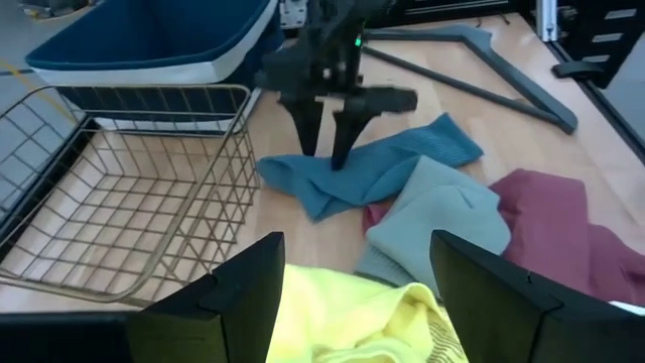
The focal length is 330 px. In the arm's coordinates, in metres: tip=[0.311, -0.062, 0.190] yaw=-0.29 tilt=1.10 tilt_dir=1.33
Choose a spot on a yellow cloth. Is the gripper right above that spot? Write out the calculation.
Yellow cloth: at (352, 323)
Going straight down, the gripper lands at: (361, 347)
Error right in the image ~ -0.005 m
Error up in the image ~ 0.018 m
Image right, in the arm's axes = (cos(yaw), sin(yaw)) = (cos(-0.29), sin(-0.29)) = (0.958, -0.286)
Image up, in the arm's axes = (-sin(yaw), cos(yaw)) = (0.286, 0.958)
Move = error right * image right + error up * image up = -0.005 * (0.958, -0.286) + 0.018 * (0.286, 0.958) = (0.000, 0.019) m
New position = tip + move = (0.311, -0.062) + (0.000, 0.019) = (0.311, -0.043) m
Distance to move = sqrt(0.000**2 + 0.019**2) = 0.019 m
Lined up (within 0.02 m)? 0.019 < 0.02, so yes
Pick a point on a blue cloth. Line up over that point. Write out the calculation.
Blue cloth: at (373, 172)
Going straight down, the gripper lands at: (361, 347)
Error right in the image ~ 0.024 m
Error up in the image ~ 0.188 m
Image right, in the arm's axes = (cos(yaw), sin(yaw)) = (cos(-0.29), sin(-0.29)) = (0.958, -0.286)
Image up, in the arm's axes = (-sin(yaw), cos(yaw)) = (0.286, 0.958)
Move = error right * image right + error up * image up = 0.024 * (0.958, -0.286) + 0.188 * (0.286, 0.958) = (0.077, 0.173) m
New position = tip + move = (0.311, -0.062) + (0.077, 0.173) = (0.388, 0.111) m
Distance to move = sqrt(0.077**2 + 0.173**2) = 0.189 m
Lined up to begin with (within 0.02 m)? 0.189 >= 0.02, so no
